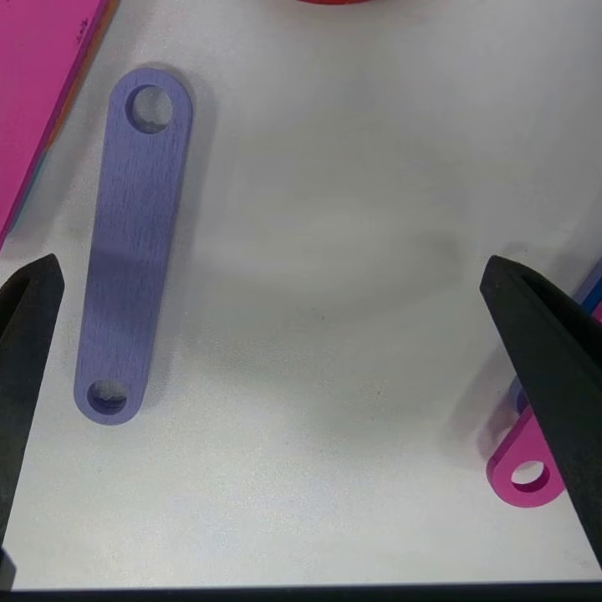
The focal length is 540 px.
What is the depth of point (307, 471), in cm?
15.0
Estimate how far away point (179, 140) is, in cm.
12.0
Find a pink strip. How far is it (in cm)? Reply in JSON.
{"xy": [3, 135], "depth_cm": 11.8}
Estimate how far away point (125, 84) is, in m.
0.12
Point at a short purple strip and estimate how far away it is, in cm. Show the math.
Position in the image: (133, 252)
Opposite edges: (106, 424), (157, 68)
Size in pixels = √((157 − 106)² + (424 − 68)²) = 360 px
Real size ≈ 8.8 cm
Distance = focal length × real size / size in pixels = 540 × 8.8 / 360 = 13.2 cm
